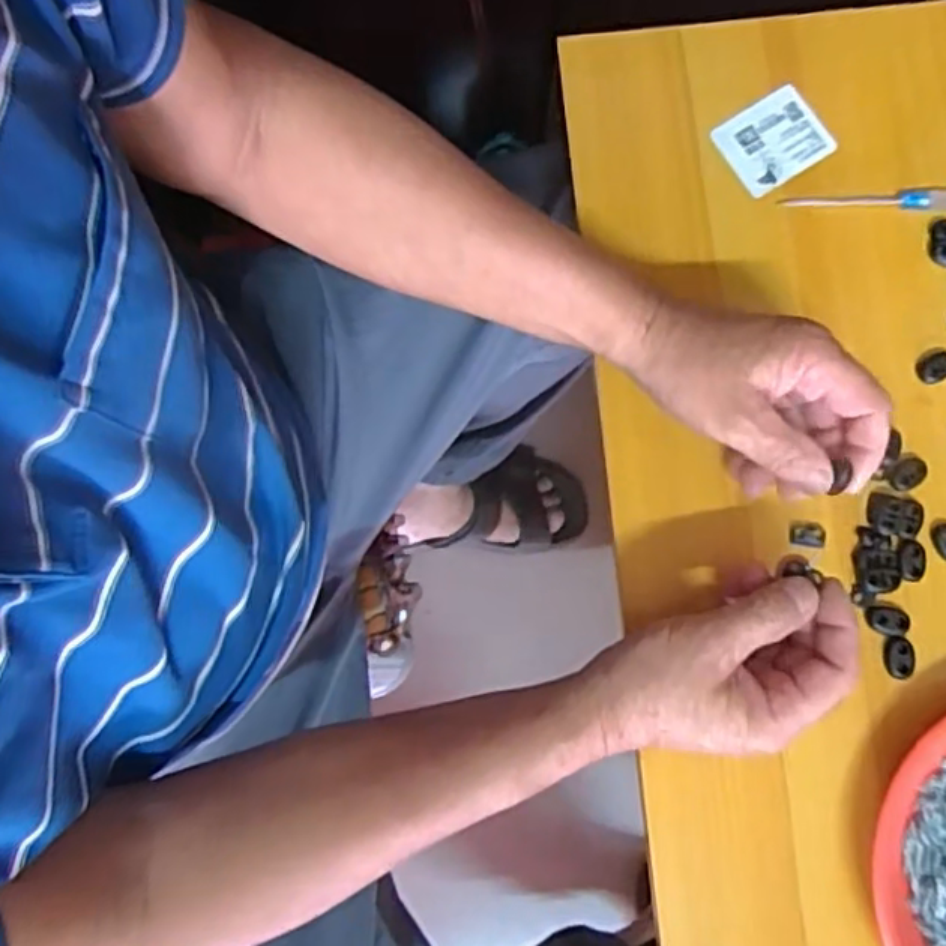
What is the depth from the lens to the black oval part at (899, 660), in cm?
45.3
